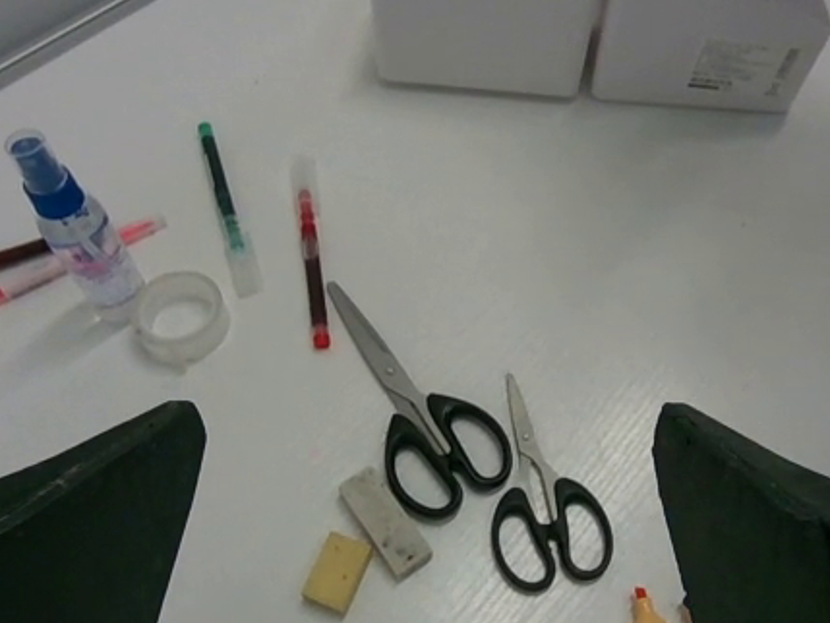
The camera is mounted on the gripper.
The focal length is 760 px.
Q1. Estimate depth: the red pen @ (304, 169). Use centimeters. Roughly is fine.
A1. 49 centimeters, roughly.

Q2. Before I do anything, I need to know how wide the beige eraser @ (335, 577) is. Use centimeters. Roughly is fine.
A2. About 2 centimeters across.

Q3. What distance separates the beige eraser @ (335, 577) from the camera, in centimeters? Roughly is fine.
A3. Estimated at 35 centimeters.

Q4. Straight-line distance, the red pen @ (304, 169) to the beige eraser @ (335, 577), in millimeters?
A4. Approximately 265 millimeters.

